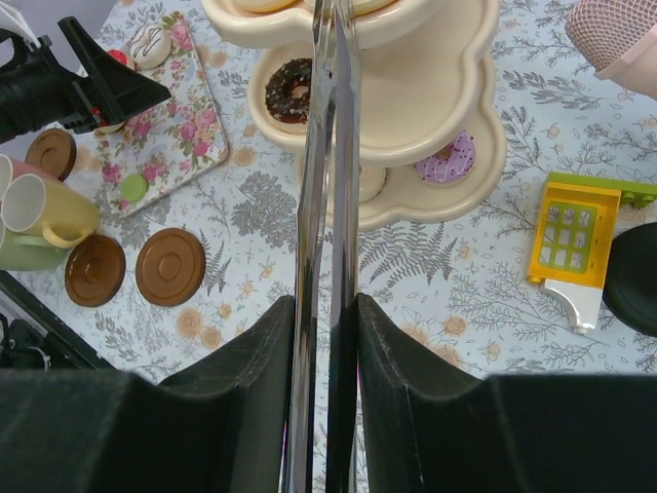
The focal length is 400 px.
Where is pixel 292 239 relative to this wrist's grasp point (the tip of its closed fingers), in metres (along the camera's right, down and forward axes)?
(-0.045, -0.033, 0.363)

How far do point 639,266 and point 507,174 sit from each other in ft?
0.503

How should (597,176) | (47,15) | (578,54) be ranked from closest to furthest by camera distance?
(597,176)
(578,54)
(47,15)

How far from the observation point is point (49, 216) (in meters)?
0.536

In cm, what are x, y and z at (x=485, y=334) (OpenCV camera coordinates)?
(16.3, 8.7, 42.0)

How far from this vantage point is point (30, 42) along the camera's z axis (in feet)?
1.247

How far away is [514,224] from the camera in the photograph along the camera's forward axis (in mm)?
432

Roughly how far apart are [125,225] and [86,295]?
0.385 feet

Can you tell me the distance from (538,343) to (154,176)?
554 mm

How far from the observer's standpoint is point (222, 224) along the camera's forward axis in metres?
0.552

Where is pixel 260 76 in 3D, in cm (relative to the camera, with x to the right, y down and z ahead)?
(-6.8, -17.2, 39.5)

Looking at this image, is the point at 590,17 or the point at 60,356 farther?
the point at 60,356

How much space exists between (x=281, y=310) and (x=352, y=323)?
2.5cm

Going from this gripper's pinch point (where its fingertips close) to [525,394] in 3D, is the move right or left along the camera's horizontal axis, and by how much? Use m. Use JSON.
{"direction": "right", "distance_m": 0.018}

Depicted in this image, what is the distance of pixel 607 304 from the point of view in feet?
1.269

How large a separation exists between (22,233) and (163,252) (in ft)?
0.619

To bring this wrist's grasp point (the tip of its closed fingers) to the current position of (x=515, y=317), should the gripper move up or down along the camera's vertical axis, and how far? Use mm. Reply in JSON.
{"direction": "down", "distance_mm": 50}

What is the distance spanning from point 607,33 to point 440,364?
0.590 ft

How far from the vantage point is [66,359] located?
0.597 metres

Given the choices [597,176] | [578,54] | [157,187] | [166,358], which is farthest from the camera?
[157,187]

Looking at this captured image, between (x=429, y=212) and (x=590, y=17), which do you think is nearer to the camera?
(x=590, y=17)

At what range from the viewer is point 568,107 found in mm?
437

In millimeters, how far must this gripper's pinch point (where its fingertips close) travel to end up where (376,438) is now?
69

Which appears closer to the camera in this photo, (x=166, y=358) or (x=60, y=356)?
(x=166, y=358)

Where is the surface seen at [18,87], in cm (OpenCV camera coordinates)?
(-29.5, -15.5, 38.0)

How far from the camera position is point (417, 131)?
0.336m

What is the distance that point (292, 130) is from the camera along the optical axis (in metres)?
0.362
